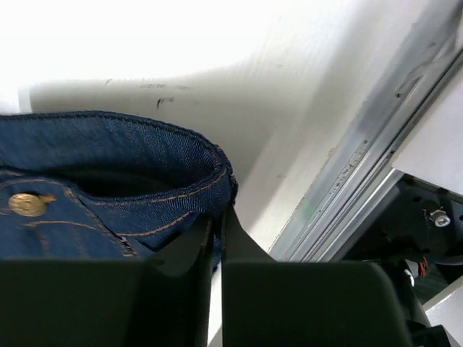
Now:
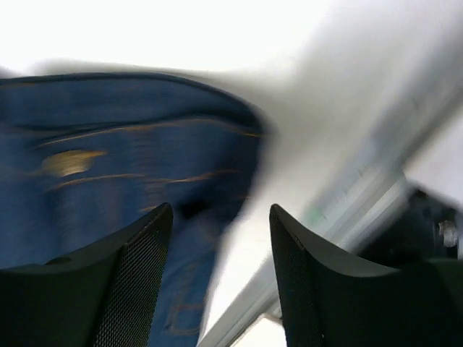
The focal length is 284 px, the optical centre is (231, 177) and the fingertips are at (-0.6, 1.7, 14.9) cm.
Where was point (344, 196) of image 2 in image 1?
[336, 188]
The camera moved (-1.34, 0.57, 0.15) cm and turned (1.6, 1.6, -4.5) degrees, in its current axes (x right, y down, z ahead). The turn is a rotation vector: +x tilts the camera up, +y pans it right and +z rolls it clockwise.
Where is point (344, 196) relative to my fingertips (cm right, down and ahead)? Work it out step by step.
Match in image 1: (336, 188)
Lens distortion: small
Corrected for the turn = (336, 188) rotated by (-1.6, -1.6, 4.5) degrees = (326, 204)
Disparity in x = 326 - 344 = -18 px
Pixels from centre = 326 - 231 = 95 px
Depth = (focal length · move right - pixels from centre · move ahead) / disparity = (284 · (-1.34) - 95 · 0.15) / (-18) = (-380.56 - 14.25) / (-18) = -394.81 / (-18) = 21.9 cm
Right of the camera = (x - centre x) · depth / focal length = (344 - 231) · 21.9 / 284 = 8.7 cm
Down from the camera = (y - centre y) · depth / focal length = (196 - 177) · 21.9 / 284 = 1.5 cm
From the fingertips = (right, down, depth) - fingertips = (8.7, 1.5, 21.9) - (-0.6, 1.7, 14.9) = (9.3, -0.2, 7.0) cm
Between the fingers? no
